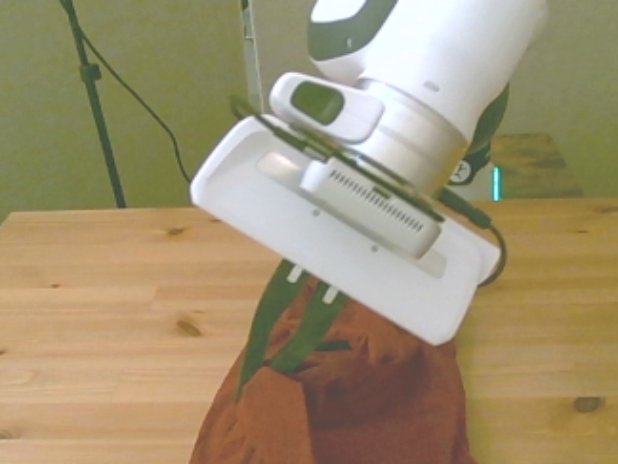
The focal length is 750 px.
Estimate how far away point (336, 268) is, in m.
0.496
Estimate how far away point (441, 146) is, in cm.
48.1
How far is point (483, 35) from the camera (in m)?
0.473
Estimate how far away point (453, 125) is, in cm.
49.2
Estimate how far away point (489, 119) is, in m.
0.600
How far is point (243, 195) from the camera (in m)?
0.485
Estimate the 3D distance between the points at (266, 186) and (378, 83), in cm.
9.8
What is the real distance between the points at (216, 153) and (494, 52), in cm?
19.0
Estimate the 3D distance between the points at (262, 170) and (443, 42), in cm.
14.1
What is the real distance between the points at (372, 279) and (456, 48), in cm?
15.7
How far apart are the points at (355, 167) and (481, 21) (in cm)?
12.0
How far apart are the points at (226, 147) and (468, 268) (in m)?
0.179
